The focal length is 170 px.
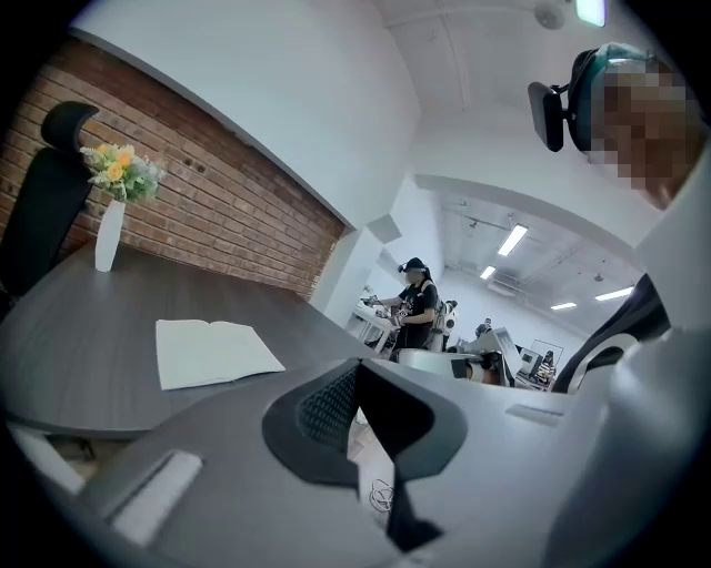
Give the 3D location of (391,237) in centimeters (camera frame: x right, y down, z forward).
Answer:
(31.8, -41.2, 152.1)

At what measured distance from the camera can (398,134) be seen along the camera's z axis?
118.4 cm

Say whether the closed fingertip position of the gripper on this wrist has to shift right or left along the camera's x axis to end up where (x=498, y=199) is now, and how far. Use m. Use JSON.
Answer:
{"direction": "right", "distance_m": 1.124}

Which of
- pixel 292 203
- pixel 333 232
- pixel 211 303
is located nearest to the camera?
pixel 211 303

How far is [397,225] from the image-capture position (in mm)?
1356

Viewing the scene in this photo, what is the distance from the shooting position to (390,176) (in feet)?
4.197

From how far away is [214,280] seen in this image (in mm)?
646

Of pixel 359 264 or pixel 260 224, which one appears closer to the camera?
pixel 260 224

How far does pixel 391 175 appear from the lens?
1275 millimetres

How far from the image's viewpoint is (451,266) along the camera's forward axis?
16.503ft

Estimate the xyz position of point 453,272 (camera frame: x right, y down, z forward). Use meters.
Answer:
(3.163, -0.317, 5.076)

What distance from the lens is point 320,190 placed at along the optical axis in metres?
0.903

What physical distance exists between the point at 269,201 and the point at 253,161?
9.04 inches

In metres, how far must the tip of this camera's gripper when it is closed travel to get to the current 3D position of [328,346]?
0.597

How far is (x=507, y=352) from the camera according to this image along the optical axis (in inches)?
6.14

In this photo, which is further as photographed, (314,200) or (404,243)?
(404,243)

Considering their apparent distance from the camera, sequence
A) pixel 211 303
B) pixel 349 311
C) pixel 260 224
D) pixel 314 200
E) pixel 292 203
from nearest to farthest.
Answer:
1. pixel 211 303
2. pixel 260 224
3. pixel 292 203
4. pixel 314 200
5. pixel 349 311

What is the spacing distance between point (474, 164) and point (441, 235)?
8.788 feet

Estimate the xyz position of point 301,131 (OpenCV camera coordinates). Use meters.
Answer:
(-0.281, -0.759, 0.652)

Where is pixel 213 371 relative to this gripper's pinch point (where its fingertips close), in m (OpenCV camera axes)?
(-0.299, 0.128, 0.145)

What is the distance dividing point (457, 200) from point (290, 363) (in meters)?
3.310

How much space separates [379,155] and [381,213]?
0.472 metres

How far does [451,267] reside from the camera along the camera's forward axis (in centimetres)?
514.1

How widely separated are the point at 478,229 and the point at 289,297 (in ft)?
12.223

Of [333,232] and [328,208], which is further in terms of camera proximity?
[333,232]

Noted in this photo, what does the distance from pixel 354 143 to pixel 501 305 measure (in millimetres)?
5816

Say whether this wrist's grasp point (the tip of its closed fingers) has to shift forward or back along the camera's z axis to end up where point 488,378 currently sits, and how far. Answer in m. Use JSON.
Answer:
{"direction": "forward", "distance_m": 0.034}
